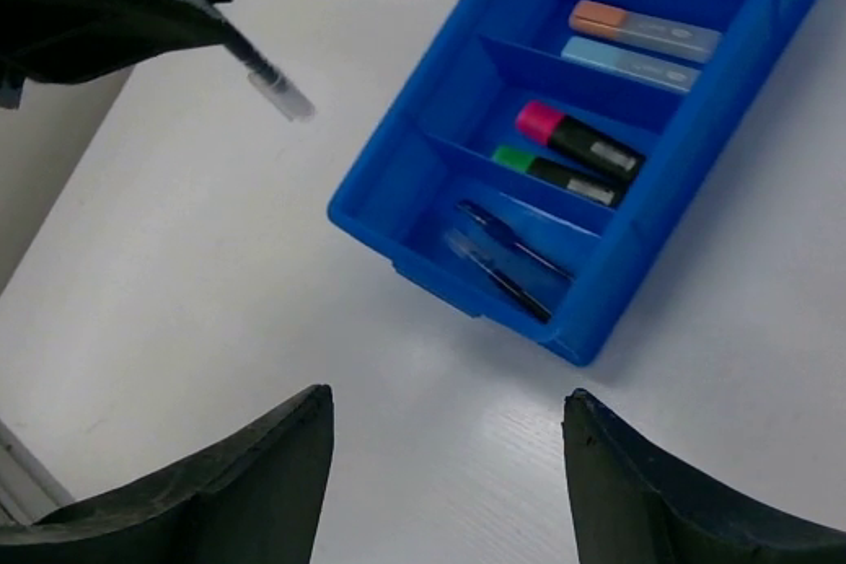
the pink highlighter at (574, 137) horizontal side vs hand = Right
